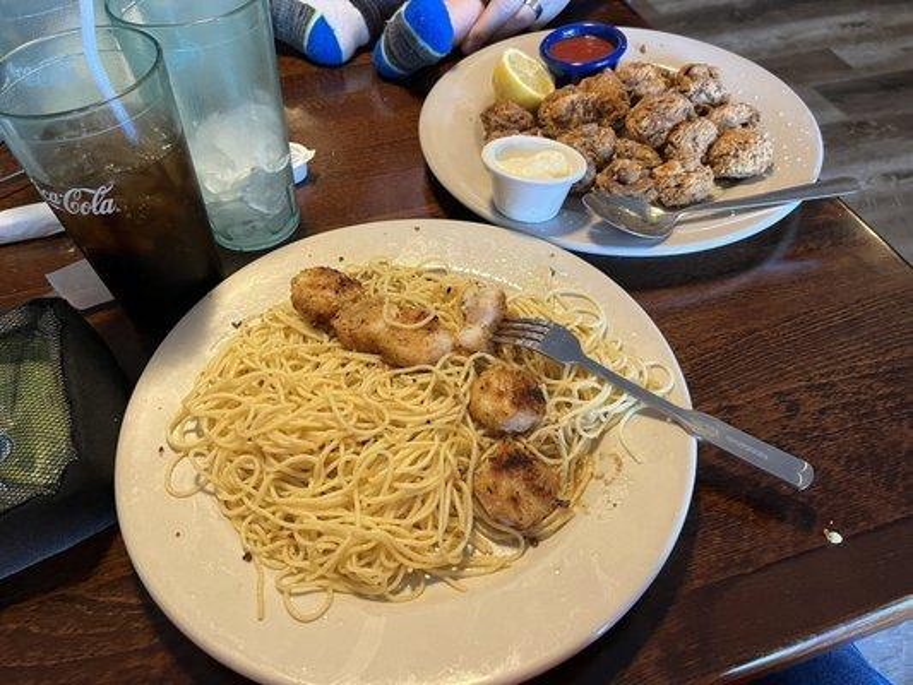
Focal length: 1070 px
Distance from camera: which is greater, the silver fork or the silver serving spoon?
The silver serving spoon.
Which of the spot at (757, 494) and the small ramekin at pixel (530, 189) is at the greater distance from the camera?
The small ramekin at pixel (530, 189).
Give the 3D distance separating the seasoned shrimp piece at pixel (391, 336) and the silver fork at pixel (679, 415). Use centimetres.
15.5 cm.
the depth at the seasoned shrimp piece at pixel (391, 336)? Use centimetres.
56.7 cm.
Can you see whether the spot at (482, 250) or the spot at (620, 423) is farther from the camera?
The spot at (482, 250).
How much distance separates the camera from the spot at (175, 228)? Use centimetres.
56.7 cm.
